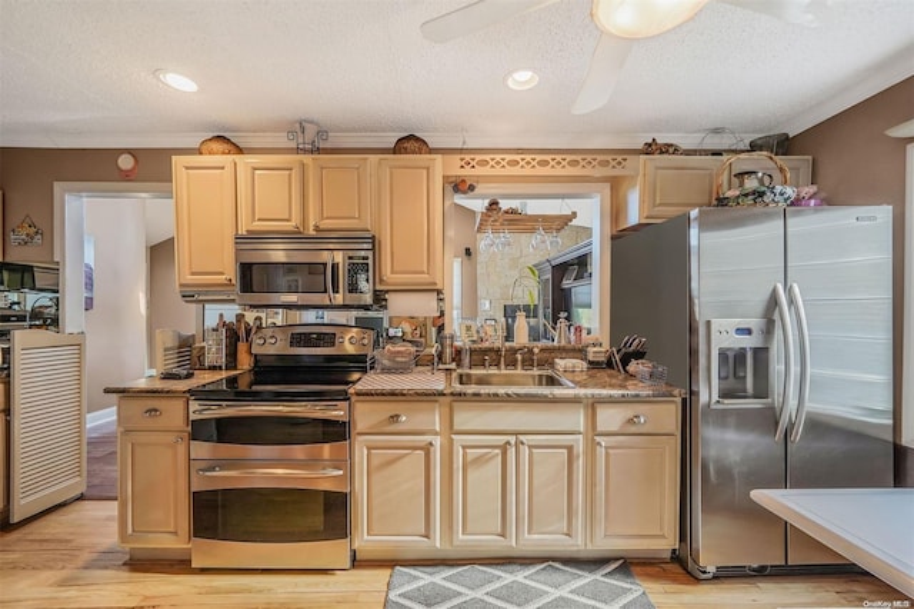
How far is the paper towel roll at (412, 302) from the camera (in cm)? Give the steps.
Endpoints: (387, 305), (438, 304)
True size ≈ 32.7 cm
Size in the image = √((438 - 387)² + (305 - 304)²) = 51 px
Focal length ≈ 450 px
Depth = focal length · true size / size in the image = 450 · 32.7 / 51 = 288.5 cm
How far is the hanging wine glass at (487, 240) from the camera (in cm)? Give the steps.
Endpoints: (489, 228), (487, 253)
True size ≈ 19.6 cm
Size in the image = √((489 - 487)² + (253 - 228)²) = 25 px
Depth = focal length · true size / size in the image = 450 · 19.6 / 25 = 352.8 cm
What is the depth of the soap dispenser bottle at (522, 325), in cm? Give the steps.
Endpoints: (521, 310), (521, 344)
True size ≈ 23.1 cm
Size in the image = 344 - 310 = 34 px
Depth = focal length · true size / size in the image = 450 · 23.1 / 34 = 305.7 cm
